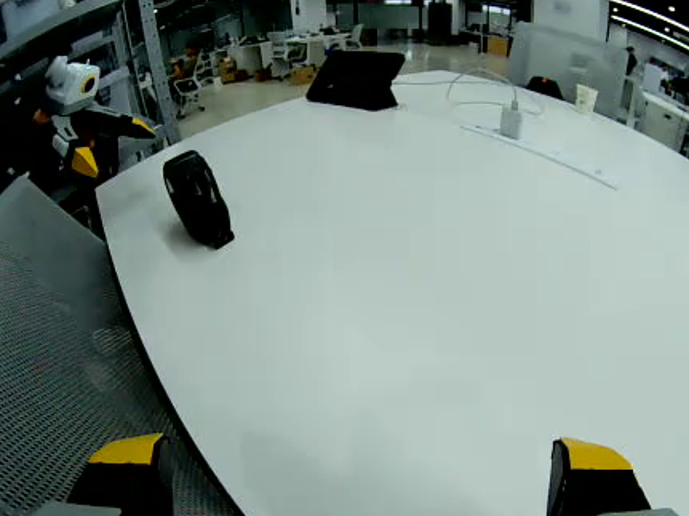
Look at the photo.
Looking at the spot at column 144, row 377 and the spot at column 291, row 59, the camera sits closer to the spot at column 144, row 377.
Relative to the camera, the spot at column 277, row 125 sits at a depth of 59 cm.
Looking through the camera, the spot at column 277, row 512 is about 15 cm away.
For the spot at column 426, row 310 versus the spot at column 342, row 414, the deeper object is the spot at column 426, row 310.
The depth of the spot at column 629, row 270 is 26 cm.
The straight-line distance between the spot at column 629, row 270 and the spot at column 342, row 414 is 32 cm.
